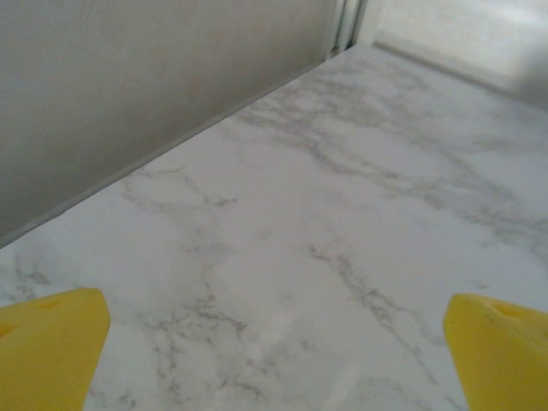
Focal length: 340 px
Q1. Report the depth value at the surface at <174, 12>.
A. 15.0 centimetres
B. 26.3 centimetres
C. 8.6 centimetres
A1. B

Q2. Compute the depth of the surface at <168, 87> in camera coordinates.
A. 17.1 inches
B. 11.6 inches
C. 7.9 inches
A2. B

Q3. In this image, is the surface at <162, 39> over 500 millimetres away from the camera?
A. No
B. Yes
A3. A

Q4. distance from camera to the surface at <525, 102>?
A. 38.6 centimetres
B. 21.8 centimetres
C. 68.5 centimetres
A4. A

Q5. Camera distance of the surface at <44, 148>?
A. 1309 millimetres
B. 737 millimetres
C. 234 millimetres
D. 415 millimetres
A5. C

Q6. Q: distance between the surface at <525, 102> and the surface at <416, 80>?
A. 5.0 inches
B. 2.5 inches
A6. A

